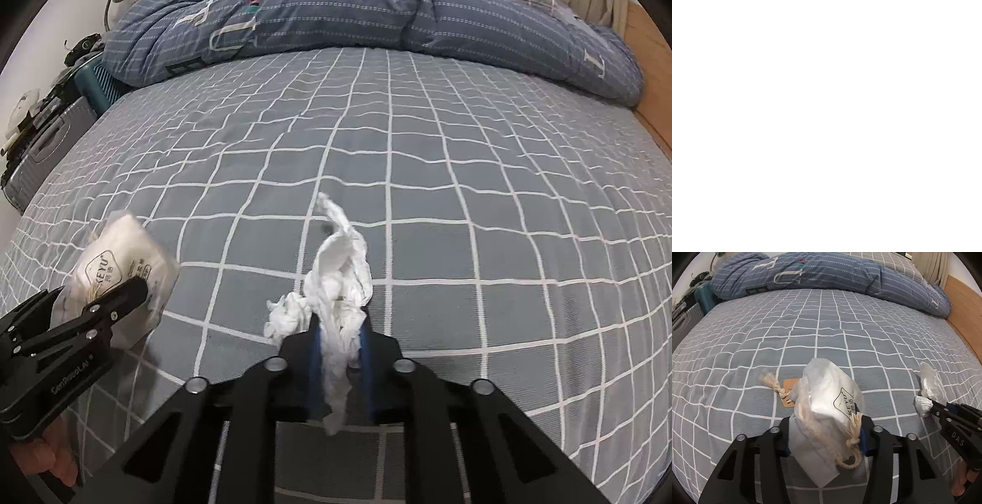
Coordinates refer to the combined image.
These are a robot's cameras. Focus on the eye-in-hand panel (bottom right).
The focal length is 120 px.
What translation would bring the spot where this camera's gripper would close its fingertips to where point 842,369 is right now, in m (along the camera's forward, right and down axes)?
(0.028, 0.022, -0.048)

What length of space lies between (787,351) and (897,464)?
20.9 cm

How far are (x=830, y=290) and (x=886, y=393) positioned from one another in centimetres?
56.2

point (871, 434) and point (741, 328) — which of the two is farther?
point (741, 328)

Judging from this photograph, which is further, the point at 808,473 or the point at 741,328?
the point at 741,328

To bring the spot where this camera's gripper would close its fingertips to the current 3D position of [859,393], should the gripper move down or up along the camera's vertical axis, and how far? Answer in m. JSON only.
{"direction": "up", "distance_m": 0.021}

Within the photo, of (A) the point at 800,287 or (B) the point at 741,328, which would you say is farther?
(A) the point at 800,287

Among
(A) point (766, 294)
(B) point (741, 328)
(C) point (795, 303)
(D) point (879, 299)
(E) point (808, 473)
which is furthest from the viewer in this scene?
(D) point (879, 299)

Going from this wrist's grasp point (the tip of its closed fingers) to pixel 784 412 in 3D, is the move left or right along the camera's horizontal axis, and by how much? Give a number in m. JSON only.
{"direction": "left", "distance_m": 0.044}

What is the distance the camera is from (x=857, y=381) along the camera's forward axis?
0.15m

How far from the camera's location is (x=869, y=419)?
3.58 inches

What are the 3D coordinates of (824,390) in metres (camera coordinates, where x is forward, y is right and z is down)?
(0.089, -0.001, 0.009)

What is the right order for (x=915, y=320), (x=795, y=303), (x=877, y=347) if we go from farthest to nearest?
(x=915, y=320), (x=795, y=303), (x=877, y=347)

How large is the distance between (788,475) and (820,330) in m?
0.23

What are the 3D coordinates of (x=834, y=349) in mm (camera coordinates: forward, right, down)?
(180, 12, -46)

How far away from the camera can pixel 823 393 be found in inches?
3.46

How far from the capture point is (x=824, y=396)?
0.09 m

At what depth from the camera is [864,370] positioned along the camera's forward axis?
160 millimetres

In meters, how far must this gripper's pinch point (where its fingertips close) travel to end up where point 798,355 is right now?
0.09

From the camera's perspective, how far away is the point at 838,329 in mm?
223

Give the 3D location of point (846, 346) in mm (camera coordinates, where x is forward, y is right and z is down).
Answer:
(188, 34, -54)

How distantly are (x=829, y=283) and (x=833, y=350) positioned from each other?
0.49 metres

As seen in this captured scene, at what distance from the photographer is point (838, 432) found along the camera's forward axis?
81mm

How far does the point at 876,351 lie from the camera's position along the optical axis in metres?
0.19

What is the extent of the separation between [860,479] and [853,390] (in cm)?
9.2

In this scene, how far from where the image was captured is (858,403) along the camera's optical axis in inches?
4.36

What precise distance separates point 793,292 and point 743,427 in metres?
0.55
